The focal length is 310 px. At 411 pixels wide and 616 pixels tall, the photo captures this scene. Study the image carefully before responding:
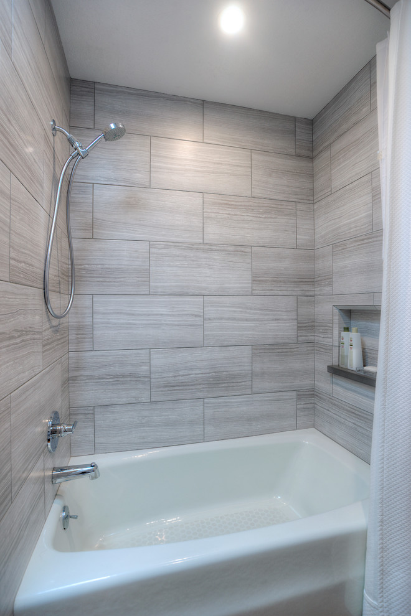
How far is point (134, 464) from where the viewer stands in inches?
66.9

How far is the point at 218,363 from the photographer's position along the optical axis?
6.21 ft

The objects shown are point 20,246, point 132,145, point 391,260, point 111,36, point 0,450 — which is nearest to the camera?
point 0,450

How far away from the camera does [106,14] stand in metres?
1.35

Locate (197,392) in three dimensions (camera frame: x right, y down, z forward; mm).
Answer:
(-50, 509, 1862)

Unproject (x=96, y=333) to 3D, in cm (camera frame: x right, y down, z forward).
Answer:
(-60, 14, 172)

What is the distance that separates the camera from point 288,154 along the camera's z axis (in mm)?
2041

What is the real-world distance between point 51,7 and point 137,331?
4.92ft

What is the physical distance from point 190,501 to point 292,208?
6.21 ft

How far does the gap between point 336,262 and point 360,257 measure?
8.1 inches

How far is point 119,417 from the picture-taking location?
175 centimetres

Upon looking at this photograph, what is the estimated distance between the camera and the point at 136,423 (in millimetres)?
1772

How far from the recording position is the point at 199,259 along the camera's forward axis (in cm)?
186

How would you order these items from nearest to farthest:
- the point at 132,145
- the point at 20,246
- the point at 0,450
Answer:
the point at 0,450, the point at 20,246, the point at 132,145

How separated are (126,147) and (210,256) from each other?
77 cm

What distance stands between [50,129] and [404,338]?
1588 mm

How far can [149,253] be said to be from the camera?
5.85ft

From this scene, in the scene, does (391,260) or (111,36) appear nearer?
(391,260)

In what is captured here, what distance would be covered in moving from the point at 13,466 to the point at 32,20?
55.8 inches

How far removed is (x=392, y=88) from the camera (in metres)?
1.14

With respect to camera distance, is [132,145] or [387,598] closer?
[387,598]

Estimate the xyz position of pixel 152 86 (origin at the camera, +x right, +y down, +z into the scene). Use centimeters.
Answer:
(-30, -126, 177)

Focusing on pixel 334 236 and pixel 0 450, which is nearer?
pixel 0 450
